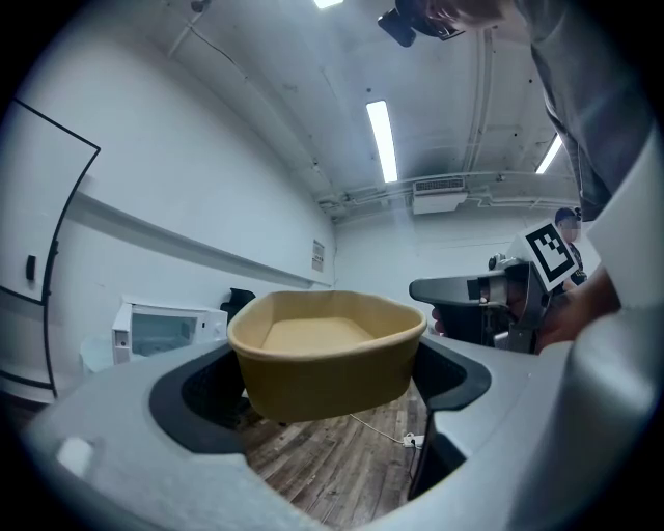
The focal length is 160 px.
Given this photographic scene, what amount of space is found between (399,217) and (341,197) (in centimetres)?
141.0

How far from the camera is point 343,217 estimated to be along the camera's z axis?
362.0 cm

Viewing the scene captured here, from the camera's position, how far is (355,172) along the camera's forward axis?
244.8 cm

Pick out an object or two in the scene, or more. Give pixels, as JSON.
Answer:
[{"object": "food container", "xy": [326, 353]}]

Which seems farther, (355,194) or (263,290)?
(355,194)

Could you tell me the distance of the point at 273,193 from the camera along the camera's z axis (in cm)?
189.2

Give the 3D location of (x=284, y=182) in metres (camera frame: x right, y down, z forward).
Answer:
(-0.703, -1.213, 2.119)

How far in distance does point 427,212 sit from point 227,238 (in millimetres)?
3389

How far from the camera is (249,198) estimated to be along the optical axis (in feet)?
5.062

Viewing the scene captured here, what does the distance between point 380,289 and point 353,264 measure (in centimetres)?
77.9

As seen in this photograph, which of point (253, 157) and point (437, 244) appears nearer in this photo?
point (253, 157)

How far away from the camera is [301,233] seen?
244.6 centimetres

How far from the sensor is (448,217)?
275.2 cm

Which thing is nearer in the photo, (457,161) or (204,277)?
(204,277)

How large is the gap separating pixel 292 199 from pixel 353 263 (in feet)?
5.979

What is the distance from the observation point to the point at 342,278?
3.374 metres

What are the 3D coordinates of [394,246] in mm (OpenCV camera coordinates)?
(1289, -357, 3092)

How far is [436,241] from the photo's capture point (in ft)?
9.116
